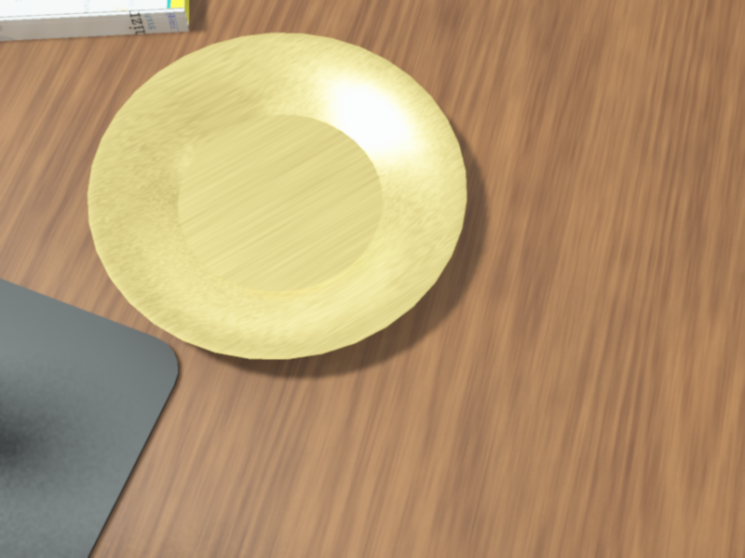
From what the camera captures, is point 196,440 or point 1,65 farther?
point 1,65

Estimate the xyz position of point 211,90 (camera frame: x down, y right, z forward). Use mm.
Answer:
(-76, -65, 390)

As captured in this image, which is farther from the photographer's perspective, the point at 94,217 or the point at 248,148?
the point at 248,148

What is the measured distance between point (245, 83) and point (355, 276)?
97mm

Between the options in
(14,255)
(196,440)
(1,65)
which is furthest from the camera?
(1,65)

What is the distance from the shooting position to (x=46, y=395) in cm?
34.4

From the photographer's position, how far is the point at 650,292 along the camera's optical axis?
36.8cm

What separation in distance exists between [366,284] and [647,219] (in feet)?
0.383

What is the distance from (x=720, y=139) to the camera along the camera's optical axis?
1.306 ft

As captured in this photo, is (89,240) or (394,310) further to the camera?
(89,240)

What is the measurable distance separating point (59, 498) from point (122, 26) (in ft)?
0.657

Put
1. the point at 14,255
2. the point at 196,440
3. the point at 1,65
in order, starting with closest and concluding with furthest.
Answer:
the point at 196,440 < the point at 14,255 < the point at 1,65

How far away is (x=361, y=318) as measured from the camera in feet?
1.131

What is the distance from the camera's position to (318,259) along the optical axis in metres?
0.367

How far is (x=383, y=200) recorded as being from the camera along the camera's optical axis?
0.378m

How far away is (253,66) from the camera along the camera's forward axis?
0.394 m

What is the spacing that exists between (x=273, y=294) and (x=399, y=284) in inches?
1.86

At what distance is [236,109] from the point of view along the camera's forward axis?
39.2cm

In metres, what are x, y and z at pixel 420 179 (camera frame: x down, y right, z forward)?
(-0.038, 0.019, 0.374)

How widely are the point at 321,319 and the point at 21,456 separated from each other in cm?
11.4

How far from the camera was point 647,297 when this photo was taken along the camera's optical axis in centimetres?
36.7

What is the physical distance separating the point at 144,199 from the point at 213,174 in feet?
0.097

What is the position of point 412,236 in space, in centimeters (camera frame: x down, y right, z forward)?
(-1.6, 1.5, 36.3)
